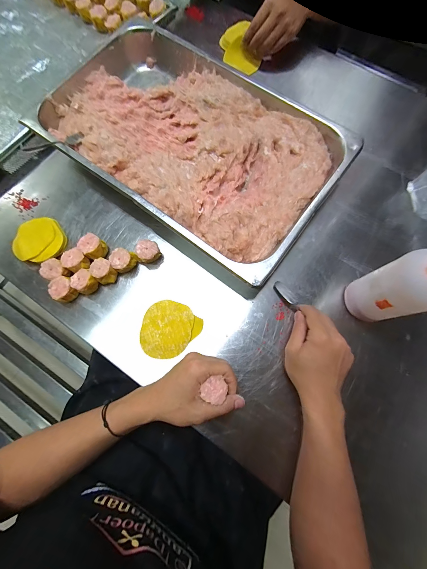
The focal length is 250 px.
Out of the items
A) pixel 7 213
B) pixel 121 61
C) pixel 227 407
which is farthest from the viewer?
pixel 121 61

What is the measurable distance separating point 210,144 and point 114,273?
0.288 metres

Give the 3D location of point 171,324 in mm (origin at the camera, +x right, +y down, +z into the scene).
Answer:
(-69, 66, 405)

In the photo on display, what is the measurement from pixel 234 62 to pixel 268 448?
0.763m

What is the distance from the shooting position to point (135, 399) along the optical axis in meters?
0.335

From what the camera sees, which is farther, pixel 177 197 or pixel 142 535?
pixel 177 197

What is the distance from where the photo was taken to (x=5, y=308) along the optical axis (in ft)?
2.135

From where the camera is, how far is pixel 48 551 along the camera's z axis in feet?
0.840

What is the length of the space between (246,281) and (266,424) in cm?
21.8

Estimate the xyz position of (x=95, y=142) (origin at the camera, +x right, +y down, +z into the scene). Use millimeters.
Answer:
(-209, -252, 437)

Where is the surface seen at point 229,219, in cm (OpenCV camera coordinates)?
(2.6, -10.6, 40.0)

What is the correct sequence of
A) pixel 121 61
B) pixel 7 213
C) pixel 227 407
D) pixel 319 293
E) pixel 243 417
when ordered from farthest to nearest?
pixel 121 61 → pixel 7 213 → pixel 319 293 → pixel 243 417 → pixel 227 407

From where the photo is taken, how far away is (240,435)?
14.51 inches

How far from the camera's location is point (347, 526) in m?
0.280

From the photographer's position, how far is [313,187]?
1.365ft

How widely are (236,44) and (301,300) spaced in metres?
0.569

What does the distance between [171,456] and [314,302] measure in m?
0.337

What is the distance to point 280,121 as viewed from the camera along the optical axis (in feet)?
1.482

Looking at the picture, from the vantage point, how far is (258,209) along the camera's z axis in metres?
0.404

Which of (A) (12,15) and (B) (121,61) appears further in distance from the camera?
(A) (12,15)

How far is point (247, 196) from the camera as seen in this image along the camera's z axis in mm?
460

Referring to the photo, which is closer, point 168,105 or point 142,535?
point 142,535

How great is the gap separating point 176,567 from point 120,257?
1.253 ft
